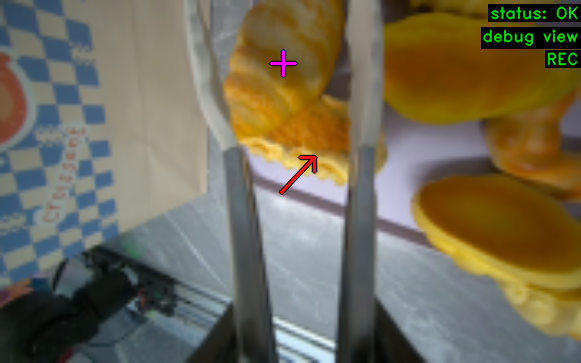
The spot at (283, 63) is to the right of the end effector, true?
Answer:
No.
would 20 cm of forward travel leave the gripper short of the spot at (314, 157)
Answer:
No.
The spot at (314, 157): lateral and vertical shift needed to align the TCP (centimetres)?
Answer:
1.0 cm to the right; 2.7 cm up.
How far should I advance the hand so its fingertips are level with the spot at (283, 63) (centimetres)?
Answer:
8.0 cm.
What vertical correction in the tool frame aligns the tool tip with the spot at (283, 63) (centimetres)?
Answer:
8.9 cm up.
